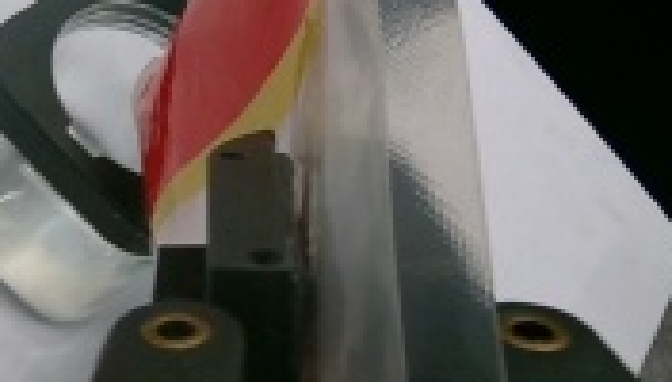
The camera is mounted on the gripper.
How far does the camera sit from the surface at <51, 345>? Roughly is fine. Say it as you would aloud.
twenty-six centimetres

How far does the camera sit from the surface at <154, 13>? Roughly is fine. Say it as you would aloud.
twenty-four centimetres

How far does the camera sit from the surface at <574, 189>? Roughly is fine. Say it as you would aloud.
forty-seven centimetres

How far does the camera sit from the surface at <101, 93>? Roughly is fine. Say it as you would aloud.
thirty-one centimetres

